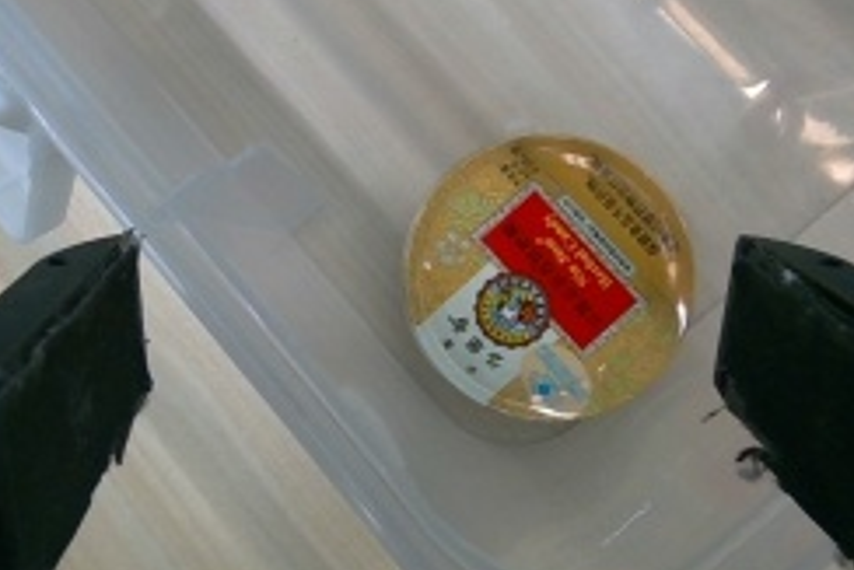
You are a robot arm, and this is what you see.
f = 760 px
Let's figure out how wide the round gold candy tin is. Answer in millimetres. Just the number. 66
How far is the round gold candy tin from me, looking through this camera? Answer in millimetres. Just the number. 179
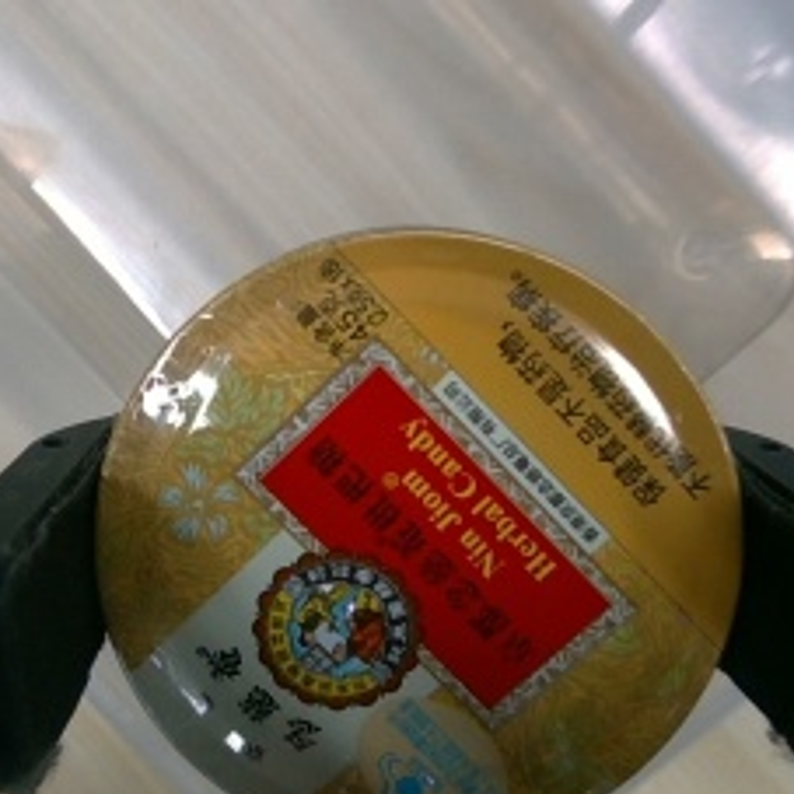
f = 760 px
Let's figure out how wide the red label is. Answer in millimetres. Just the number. 13
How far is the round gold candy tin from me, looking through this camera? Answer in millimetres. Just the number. 78
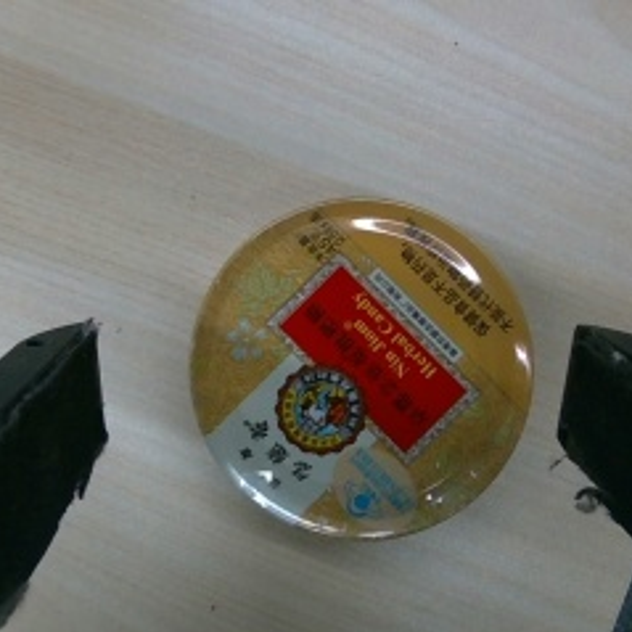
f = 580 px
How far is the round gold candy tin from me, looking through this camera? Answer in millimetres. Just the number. 117
